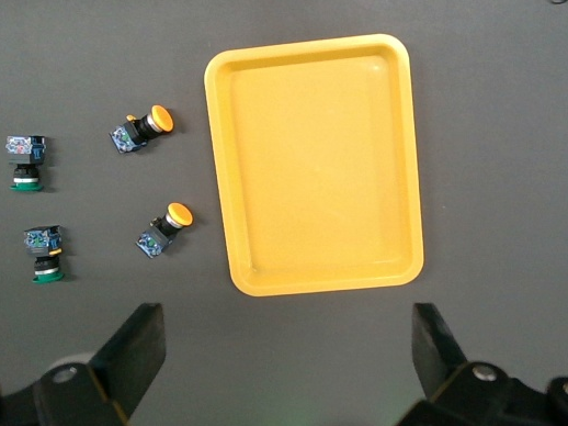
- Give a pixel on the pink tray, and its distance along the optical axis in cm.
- I'd need a view that shows the pink tray, and this one doesn't.
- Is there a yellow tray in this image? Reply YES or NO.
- YES
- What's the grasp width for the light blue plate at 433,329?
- I can't spot any light blue plate.
